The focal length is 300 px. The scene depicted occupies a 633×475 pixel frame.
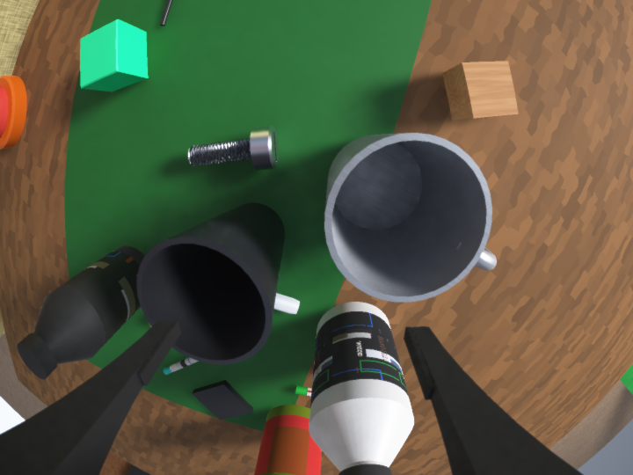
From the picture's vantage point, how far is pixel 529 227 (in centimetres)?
22.2

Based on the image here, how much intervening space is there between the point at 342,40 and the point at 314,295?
203mm

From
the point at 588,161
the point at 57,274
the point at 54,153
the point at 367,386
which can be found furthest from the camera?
the point at 57,274

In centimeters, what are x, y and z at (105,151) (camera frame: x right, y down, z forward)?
(-19.0, -7.7, 21.7)

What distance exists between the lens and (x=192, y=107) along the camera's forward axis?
0.669 feet

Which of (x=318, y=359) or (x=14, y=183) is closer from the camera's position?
(x=318, y=359)

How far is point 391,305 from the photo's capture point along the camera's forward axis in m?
0.252

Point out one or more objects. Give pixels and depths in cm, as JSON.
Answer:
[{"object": "bolt", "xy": [240, 150], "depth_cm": 19.4}, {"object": "plug", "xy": [286, 303], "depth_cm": 24.1}, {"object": "cube", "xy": [480, 90], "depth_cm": 15.7}, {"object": "block", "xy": [113, 57], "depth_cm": 15.2}, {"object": "cup", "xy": [216, 283], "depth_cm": 19.4}, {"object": "bottle", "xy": [358, 391], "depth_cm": 15.5}]

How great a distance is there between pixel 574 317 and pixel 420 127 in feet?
0.952

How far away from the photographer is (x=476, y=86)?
0.157 meters

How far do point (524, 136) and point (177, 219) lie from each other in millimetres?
301

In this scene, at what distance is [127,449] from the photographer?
391 millimetres

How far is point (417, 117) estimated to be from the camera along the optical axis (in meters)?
0.201

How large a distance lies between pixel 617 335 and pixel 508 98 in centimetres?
40.6

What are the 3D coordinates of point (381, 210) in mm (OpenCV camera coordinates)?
(49, -20, 220)

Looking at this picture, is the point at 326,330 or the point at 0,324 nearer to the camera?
the point at 326,330

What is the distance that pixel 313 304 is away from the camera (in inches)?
9.99

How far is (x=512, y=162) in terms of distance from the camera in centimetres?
20.5
